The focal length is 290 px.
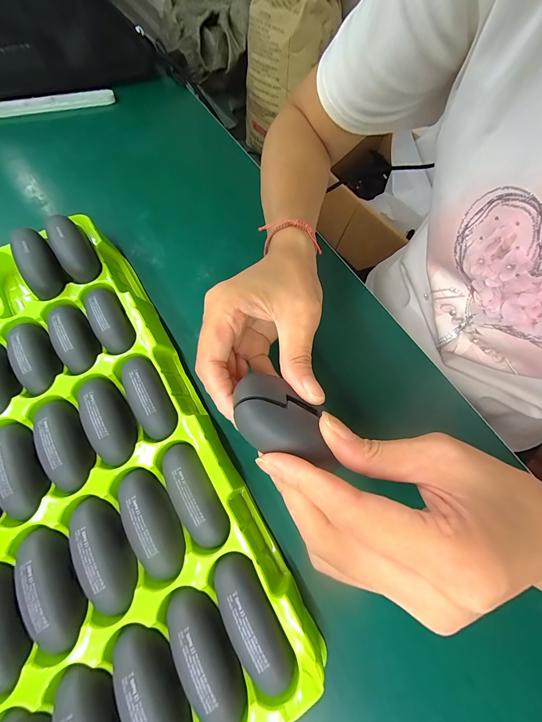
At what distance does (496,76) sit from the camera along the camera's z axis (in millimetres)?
163

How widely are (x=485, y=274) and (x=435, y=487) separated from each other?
0.19 meters

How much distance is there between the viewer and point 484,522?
0.352ft

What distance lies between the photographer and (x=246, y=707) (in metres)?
0.15

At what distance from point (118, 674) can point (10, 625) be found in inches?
2.68

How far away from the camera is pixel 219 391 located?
6.24 inches

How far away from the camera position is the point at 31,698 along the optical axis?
14.5 cm

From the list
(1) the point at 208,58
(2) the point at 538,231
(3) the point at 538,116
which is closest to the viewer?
(3) the point at 538,116

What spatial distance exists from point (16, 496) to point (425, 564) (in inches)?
8.88

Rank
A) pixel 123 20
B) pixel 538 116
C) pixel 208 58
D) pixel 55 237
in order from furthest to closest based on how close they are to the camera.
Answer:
pixel 208 58 > pixel 123 20 > pixel 55 237 > pixel 538 116

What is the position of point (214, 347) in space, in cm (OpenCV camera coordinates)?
(-3.2, -0.8, 16.2)

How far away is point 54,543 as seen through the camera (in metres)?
0.17

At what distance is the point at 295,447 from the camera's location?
0.457 ft

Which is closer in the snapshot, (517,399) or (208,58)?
(517,399)

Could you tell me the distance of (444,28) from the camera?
176 mm

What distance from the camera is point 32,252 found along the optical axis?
0.731 feet

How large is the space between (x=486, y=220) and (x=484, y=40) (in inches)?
3.95

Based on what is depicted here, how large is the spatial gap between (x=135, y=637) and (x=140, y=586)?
23 mm

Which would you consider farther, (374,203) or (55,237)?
(374,203)

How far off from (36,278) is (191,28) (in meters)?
1.37

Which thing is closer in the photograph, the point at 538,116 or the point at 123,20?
the point at 538,116

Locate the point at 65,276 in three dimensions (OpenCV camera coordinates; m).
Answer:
(-0.170, -0.070, 0.238)

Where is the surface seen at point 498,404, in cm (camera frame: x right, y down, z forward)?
(24.4, 4.7, 30.7)
